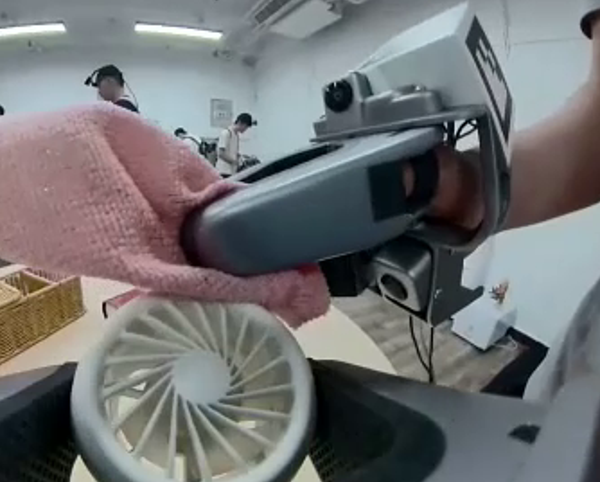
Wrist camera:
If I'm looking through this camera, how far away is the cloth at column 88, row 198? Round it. approximately 5 centimeters
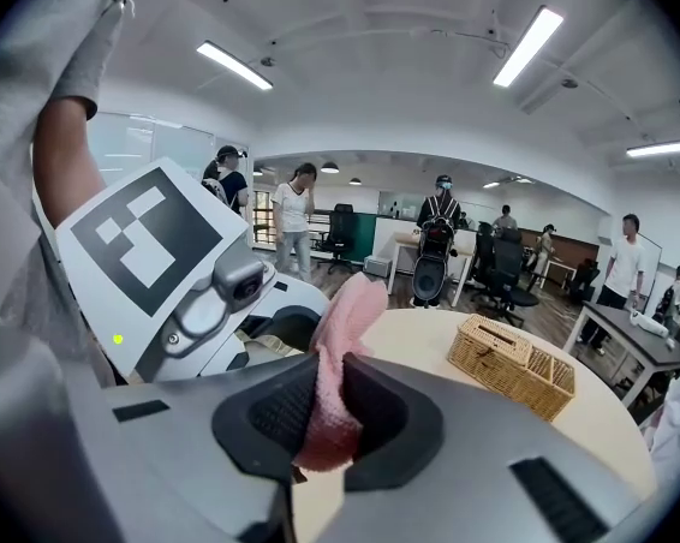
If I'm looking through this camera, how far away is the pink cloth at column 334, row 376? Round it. approximately 10 centimeters
